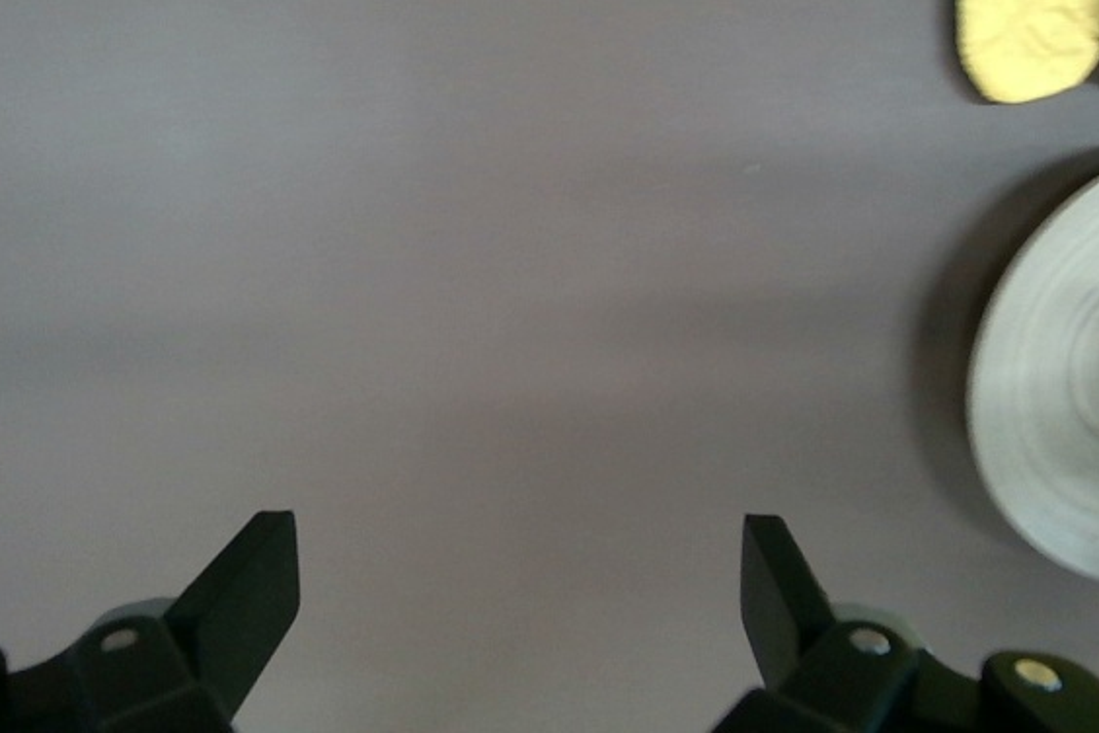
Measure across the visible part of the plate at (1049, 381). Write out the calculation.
Actual size ≈ 25.5 cm
Edges: (1076, 195), (1076, 570)
Apparent size = 570 − 195 = 375 px
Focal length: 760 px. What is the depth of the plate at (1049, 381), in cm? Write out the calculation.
Depth = focal length × actual size / apparent size = 760 × 25.5 / 375 = 51.7 cm
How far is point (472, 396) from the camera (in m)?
0.489
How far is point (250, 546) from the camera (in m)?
0.132
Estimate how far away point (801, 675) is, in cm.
9.7
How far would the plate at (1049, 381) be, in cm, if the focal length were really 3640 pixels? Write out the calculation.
Depth = focal length × actual size / apparent size = 3640 × 25.5 / 375 = 247.5 cm
